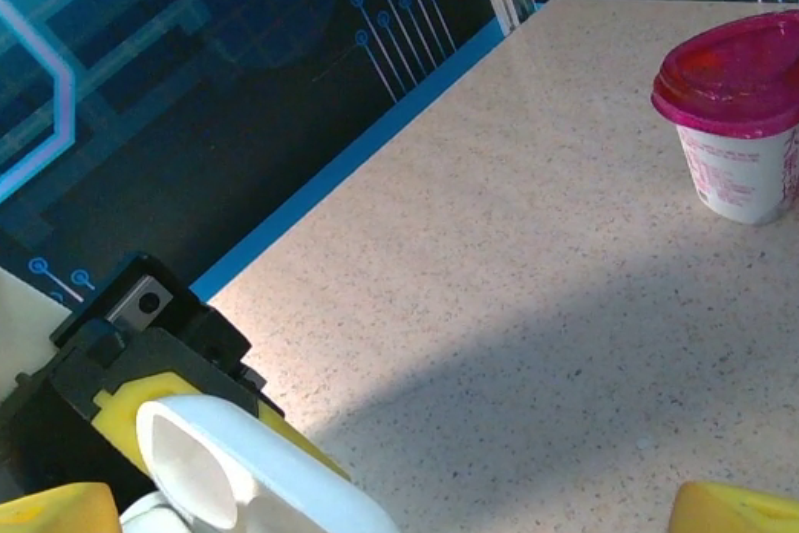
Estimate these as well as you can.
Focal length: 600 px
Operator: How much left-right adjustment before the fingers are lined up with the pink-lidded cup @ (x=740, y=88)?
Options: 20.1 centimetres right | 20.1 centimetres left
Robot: 20.1 centimetres right
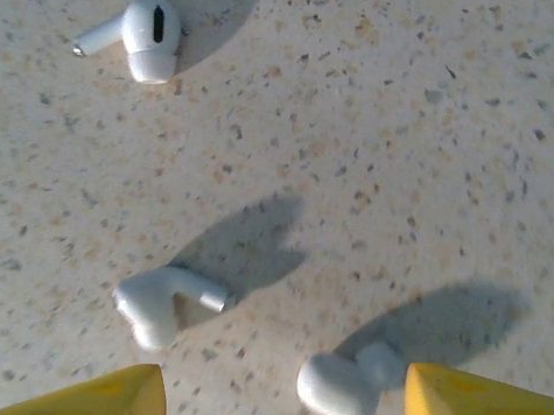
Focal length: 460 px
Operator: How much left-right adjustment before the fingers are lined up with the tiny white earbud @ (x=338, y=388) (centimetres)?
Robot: 1.4 centimetres right
